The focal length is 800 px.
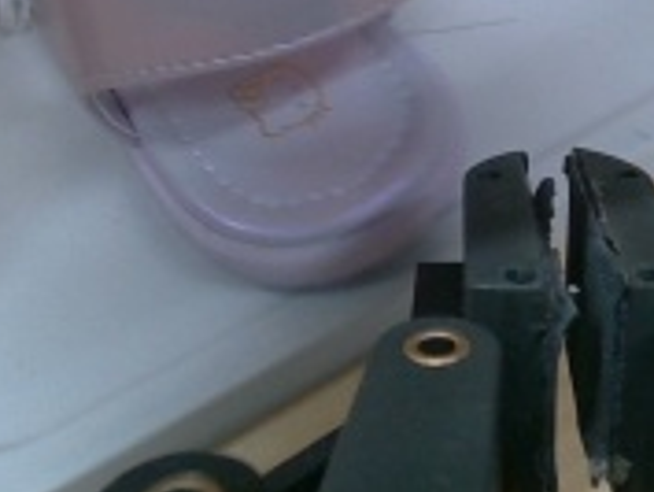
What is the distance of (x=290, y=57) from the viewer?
0.470 feet

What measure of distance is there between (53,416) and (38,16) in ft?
0.194

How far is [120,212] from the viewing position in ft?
0.497

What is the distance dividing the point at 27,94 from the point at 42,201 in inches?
1.11

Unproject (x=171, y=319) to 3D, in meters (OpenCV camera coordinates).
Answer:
(-0.024, 0.012, 0.138)

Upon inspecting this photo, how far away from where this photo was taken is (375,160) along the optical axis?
0.130 metres

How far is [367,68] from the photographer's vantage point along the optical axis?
140 millimetres

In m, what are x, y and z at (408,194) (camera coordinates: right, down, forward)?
(0.013, -0.008, 0.128)

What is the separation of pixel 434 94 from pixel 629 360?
0.075 m

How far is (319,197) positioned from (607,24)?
0.259 ft

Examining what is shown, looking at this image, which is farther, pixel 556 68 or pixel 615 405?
pixel 556 68

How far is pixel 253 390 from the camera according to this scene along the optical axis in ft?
0.432

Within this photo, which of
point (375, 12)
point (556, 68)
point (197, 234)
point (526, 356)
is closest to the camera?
point (526, 356)

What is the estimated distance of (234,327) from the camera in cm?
13.5

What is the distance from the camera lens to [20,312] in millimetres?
143

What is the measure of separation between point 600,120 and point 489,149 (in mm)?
23

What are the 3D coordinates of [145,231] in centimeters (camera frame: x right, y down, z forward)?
(-3.1, -0.3, 14.8)

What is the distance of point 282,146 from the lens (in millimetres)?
134

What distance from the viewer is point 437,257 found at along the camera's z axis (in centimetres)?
13.2

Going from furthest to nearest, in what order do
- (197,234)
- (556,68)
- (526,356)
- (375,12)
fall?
1. (556,68)
2. (197,234)
3. (375,12)
4. (526,356)

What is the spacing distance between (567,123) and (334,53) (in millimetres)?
46

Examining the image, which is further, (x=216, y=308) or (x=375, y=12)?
(x=216, y=308)
